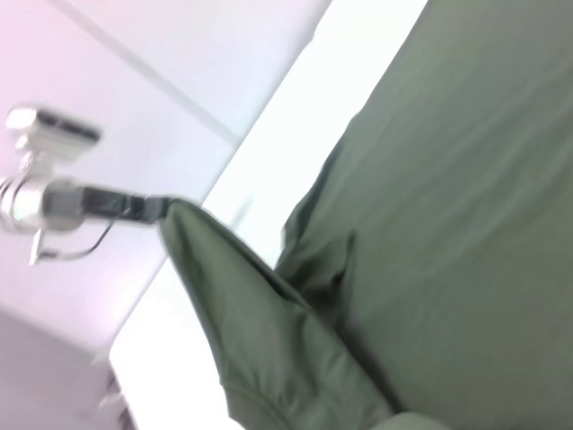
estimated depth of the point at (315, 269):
53.6 centimeters
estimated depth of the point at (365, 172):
55.4 centimeters
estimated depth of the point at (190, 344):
67.7 centimeters
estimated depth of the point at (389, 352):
40.6 centimeters
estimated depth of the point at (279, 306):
45.0 centimeters
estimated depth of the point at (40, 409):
174.3 centimeters
